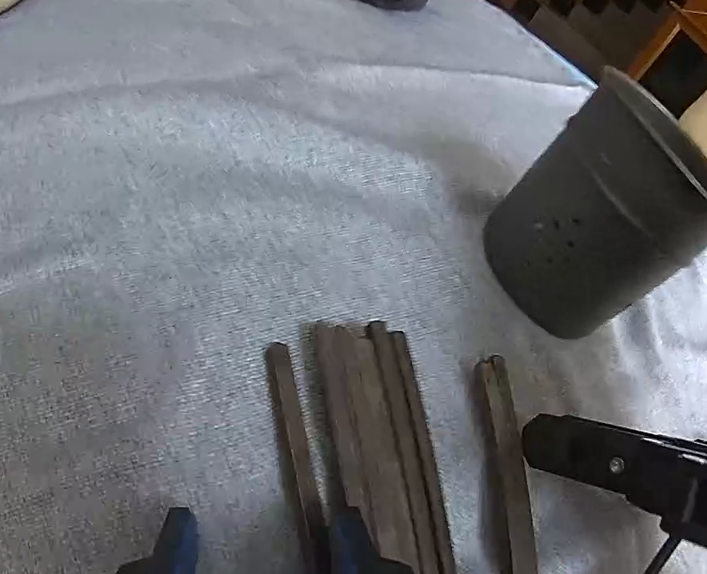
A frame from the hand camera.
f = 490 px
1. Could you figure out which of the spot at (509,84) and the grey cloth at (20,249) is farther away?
spot at (509,84)
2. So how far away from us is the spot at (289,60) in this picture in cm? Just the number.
26.4
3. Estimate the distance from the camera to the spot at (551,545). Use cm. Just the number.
15.2
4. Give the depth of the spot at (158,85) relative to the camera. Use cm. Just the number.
21.2
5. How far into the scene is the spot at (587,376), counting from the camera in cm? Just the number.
21.0
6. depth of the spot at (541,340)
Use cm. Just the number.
20.7
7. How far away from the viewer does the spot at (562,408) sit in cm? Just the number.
19.2
